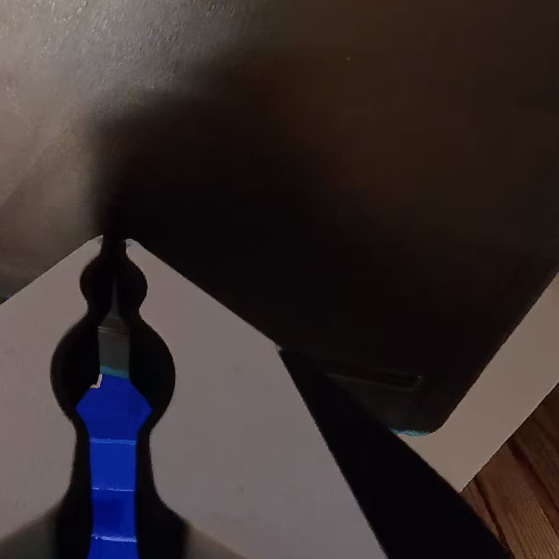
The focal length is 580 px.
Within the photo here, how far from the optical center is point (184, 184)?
0.14 m

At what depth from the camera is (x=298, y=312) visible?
0.544ft

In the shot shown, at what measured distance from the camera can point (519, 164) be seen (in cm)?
15.0

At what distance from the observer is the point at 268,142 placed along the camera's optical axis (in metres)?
0.14

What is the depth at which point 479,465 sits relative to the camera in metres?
0.56

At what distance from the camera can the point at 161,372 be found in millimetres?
98

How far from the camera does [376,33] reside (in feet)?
0.42

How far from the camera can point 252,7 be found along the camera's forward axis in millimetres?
120

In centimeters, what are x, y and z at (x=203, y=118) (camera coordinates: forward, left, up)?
(13.2, 1.9, 3.6)

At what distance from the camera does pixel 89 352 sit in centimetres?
10.2
